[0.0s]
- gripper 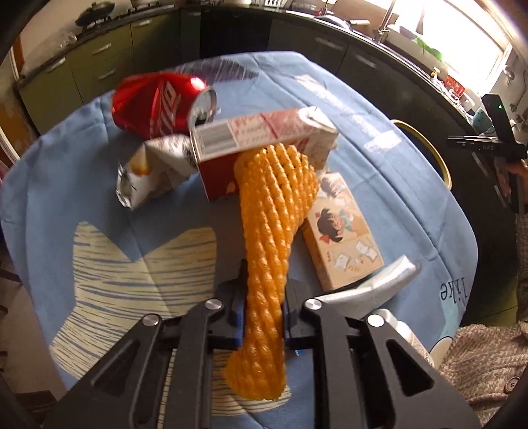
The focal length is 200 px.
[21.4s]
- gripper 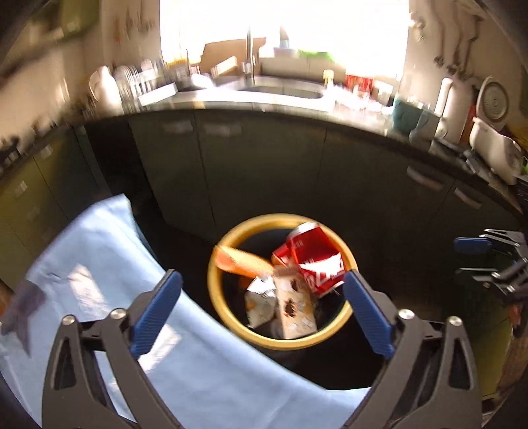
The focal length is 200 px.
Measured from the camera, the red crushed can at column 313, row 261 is 30.6 centimeters away.
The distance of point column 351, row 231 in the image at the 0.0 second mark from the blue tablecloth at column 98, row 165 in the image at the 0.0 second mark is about 26.5 centimeters.
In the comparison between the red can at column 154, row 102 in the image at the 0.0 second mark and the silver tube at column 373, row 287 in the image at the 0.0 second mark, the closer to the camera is the silver tube.
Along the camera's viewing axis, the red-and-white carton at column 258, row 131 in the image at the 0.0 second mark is 13.5 centimeters out.
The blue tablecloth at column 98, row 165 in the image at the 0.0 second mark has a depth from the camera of 16.5 centimeters.
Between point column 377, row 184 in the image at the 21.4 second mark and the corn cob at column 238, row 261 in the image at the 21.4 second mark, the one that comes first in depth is the corn cob at column 238, row 261 in the image at the 21.4 second mark.
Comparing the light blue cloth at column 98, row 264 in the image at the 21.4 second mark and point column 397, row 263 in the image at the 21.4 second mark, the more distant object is point column 397, row 263 in the image at the 21.4 second mark.
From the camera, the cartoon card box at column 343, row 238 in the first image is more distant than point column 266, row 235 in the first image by 5.4 centimeters.
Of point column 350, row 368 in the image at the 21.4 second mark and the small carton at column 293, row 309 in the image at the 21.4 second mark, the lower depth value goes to the small carton at column 293, row 309 in the image at the 21.4 second mark.
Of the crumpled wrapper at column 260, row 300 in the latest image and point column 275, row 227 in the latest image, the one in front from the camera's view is the crumpled wrapper at column 260, row 300 in the latest image.
